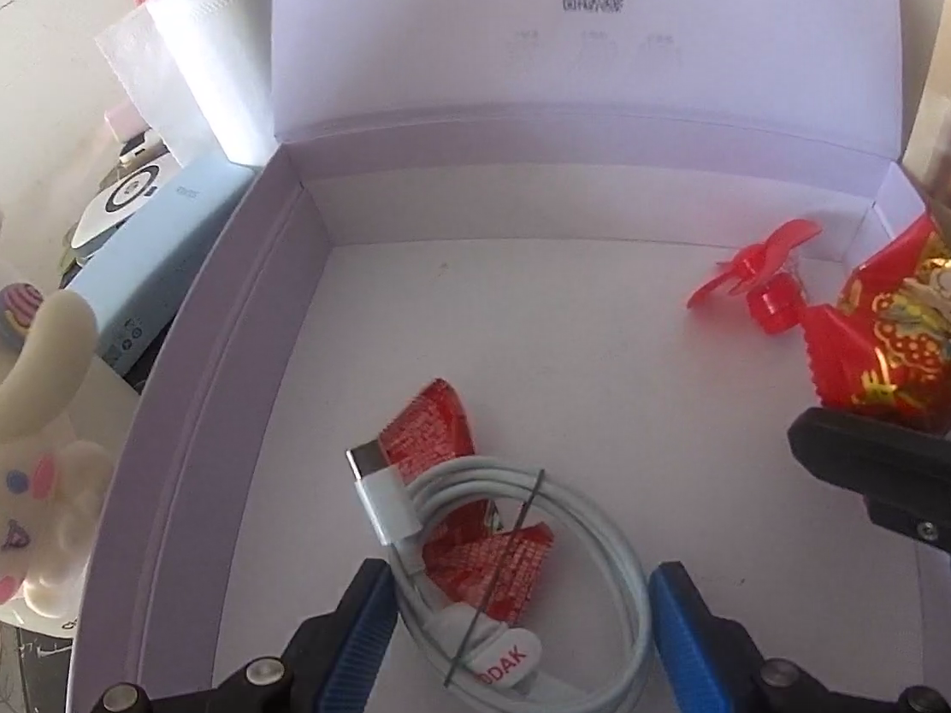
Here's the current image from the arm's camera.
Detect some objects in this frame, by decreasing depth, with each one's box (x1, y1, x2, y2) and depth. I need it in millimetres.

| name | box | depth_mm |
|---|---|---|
| light blue box | [69, 154, 255, 375] | 166 |
| red plastic propeller | [687, 218, 822, 309] | 145 |

